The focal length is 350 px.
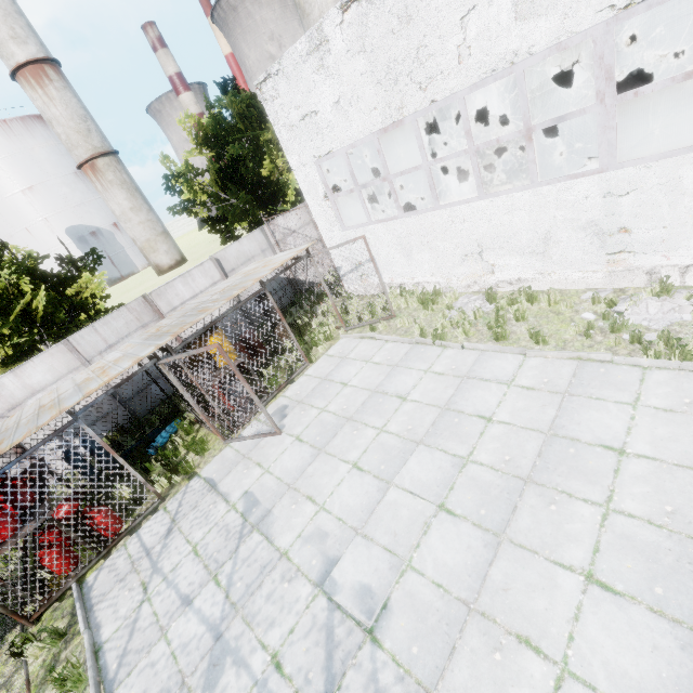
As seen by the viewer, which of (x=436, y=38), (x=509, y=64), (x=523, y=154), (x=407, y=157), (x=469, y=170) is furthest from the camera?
(x=407, y=157)

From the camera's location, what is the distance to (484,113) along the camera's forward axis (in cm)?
2112

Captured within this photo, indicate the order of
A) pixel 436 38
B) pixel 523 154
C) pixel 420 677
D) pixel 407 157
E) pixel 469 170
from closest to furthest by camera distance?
1. pixel 420 677
2. pixel 436 38
3. pixel 523 154
4. pixel 469 170
5. pixel 407 157

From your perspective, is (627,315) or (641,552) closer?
(641,552)

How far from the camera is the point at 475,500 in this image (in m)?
5.45

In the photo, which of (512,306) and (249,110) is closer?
(512,306)

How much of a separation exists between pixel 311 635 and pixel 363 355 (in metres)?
6.76

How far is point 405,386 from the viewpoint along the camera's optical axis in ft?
27.5

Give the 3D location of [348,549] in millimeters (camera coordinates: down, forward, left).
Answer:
(3282, 5602, -26)

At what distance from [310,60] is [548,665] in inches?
518

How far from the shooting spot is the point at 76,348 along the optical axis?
1157 cm

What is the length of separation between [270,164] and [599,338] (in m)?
15.5

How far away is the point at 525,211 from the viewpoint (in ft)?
27.9

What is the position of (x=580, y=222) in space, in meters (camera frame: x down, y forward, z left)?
(-2.83, 7.91, -5.35)

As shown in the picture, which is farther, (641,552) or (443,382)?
(443,382)

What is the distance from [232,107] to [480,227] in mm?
13174

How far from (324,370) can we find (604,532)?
7.50 meters

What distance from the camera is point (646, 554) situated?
13.4ft

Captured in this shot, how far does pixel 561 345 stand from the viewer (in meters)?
7.44

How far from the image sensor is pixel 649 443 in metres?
5.10

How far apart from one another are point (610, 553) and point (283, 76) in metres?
13.4

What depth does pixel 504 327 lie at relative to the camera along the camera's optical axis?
28.7 feet

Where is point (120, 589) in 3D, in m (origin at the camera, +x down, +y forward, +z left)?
(4.80, 6.84, 4.45)
